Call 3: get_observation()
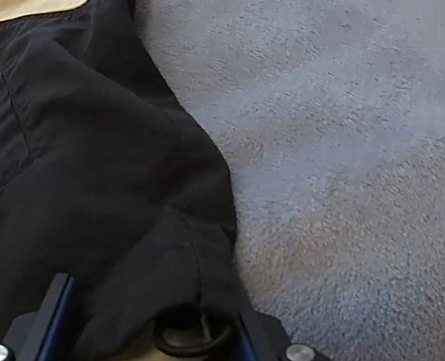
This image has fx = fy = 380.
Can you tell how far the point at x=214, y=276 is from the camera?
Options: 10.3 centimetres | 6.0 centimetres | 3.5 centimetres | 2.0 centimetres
10.3 centimetres
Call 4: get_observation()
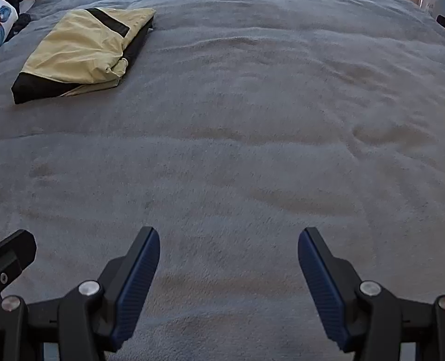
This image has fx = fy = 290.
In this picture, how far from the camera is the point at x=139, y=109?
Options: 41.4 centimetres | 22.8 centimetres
41.4 centimetres
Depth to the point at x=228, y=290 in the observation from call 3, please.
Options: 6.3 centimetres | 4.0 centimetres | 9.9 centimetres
9.9 centimetres
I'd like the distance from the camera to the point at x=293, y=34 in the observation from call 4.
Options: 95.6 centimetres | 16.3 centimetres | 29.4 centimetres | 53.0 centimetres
53.0 centimetres
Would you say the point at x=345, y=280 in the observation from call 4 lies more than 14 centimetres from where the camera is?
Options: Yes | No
No
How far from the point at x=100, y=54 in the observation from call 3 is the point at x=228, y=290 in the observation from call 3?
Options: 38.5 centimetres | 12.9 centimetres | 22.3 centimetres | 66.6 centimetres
12.9 centimetres
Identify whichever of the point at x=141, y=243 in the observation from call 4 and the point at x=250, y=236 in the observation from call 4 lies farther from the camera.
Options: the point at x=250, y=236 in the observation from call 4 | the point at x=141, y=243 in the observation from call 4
the point at x=250, y=236 in the observation from call 4
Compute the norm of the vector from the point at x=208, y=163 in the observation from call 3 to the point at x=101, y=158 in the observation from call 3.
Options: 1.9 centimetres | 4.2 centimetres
4.2 centimetres
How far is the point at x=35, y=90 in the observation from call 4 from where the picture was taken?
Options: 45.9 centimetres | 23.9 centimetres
45.9 centimetres
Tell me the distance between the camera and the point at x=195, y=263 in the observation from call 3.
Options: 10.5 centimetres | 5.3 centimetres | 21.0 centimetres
10.5 centimetres
